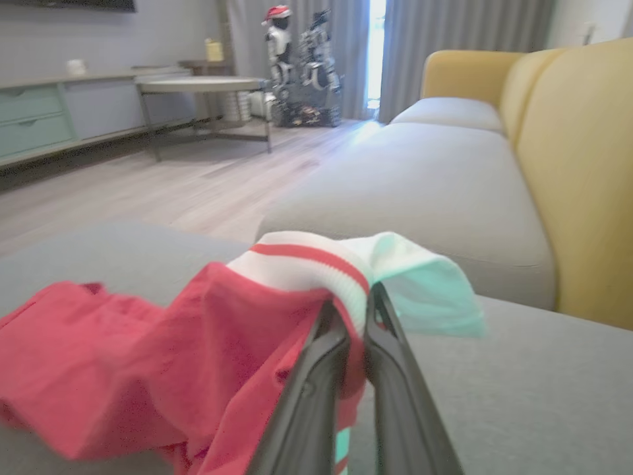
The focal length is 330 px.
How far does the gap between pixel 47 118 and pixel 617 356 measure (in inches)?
100.95

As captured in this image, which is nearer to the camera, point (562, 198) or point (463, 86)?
point (562, 198)

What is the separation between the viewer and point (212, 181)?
6.241 ft

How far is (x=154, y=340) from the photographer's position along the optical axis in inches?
6.79

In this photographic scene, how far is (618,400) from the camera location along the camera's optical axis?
0.221 m

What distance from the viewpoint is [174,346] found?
17.1cm

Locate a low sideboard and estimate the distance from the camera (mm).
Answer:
[15, 126], 1824 mm

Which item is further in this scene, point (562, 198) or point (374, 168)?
point (374, 168)

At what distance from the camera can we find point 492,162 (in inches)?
36.05

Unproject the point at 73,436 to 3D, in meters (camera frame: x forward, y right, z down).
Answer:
(0.204, -0.152, 0.124)

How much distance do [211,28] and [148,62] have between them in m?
0.851

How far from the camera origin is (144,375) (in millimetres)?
175

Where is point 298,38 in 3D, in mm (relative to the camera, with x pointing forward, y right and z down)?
(3581, -180, -2078)

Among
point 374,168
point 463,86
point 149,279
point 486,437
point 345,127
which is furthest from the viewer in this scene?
point 345,127

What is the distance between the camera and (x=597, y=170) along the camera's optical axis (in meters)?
0.465

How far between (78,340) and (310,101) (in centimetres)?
339.7

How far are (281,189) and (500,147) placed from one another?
108.1 cm

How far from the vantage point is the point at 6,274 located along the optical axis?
1.459ft
